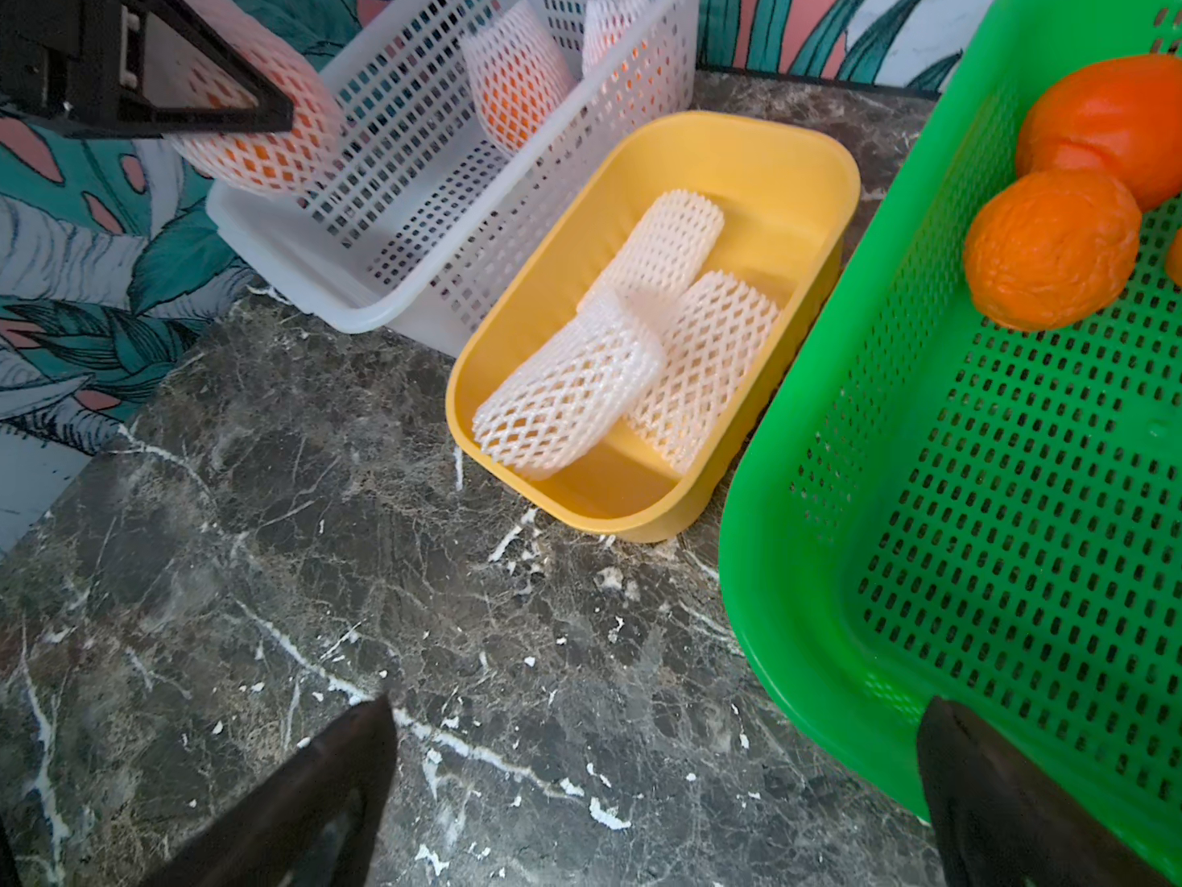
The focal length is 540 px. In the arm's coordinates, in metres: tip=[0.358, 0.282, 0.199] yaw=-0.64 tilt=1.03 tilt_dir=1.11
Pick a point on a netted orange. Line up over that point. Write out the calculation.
Netted orange: at (262, 155)
Going straight down, the gripper lands at: (766, 752)
Error right in the picture ≈ -0.213 m
Error up in the picture ≈ 0.243 m
Picture right, in the arm's axes = (cos(yaw), sin(yaw)) = (cos(-0.64), sin(-0.64)) = (0.802, -0.597)
Picture up, in the arm's axes = (-sin(yaw), cos(yaw)) = (0.597, 0.802)
Move = error right × picture right + error up × picture up = -0.213 × (0.802, -0.597) + 0.243 × (0.597, 0.802) = (-0.026, 0.322) m
Target = tip + move = (0.358, 0.282) + (-0.026, 0.322) = (0.332, 0.604) m
Length of the move = √((-0.026)² + 0.322²) = 0.323 m
Lined up before the move (within 0.02 m)? 0.323 ≥ 0.02, so no
